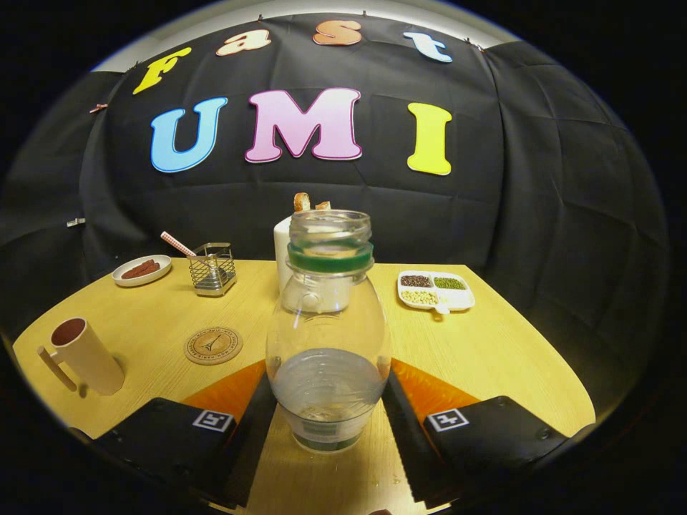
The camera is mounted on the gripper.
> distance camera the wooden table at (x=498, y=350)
approx. 10.4 in
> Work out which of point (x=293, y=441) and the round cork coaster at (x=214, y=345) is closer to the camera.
point (x=293, y=441)
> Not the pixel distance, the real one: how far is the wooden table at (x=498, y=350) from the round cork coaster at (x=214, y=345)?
approx. 16.3 in
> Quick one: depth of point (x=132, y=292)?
approx. 15.2 in
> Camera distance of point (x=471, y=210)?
approx. 27.5 in
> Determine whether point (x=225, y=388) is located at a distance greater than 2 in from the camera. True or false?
true
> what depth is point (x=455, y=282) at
approx. 17.9 in
